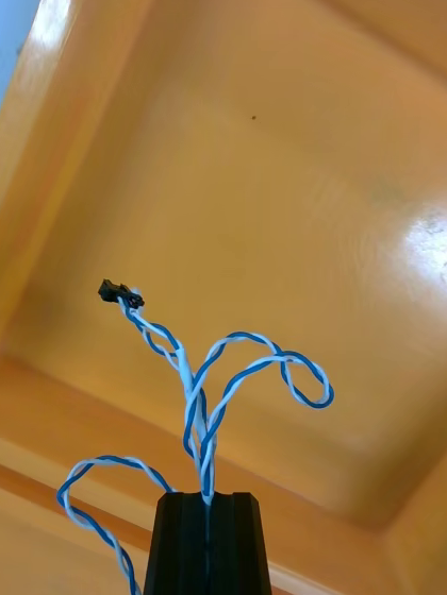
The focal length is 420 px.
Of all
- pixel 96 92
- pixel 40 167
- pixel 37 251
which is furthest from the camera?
pixel 37 251

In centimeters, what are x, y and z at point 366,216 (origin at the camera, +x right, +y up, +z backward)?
(8.4, 4.8, -25.0)

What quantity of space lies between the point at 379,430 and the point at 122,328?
0.185 m

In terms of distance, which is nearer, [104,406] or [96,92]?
[96,92]

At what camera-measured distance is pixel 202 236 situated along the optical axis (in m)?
0.251

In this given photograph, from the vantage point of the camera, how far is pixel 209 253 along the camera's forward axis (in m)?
0.254

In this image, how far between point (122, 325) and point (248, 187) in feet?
0.376

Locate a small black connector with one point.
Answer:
(112, 290)

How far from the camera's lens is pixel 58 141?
208mm

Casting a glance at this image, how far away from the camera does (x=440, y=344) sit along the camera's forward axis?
0.890ft

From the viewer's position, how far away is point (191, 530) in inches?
3.53

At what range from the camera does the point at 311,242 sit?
25.3cm

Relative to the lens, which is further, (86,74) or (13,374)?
(13,374)

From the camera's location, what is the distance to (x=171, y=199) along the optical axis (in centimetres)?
24.5

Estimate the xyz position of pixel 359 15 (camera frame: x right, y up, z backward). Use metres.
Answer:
(0.070, 0.147, -0.219)

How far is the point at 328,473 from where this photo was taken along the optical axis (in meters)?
0.295

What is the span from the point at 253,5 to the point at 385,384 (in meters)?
0.236

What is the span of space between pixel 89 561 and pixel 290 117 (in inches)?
13.40
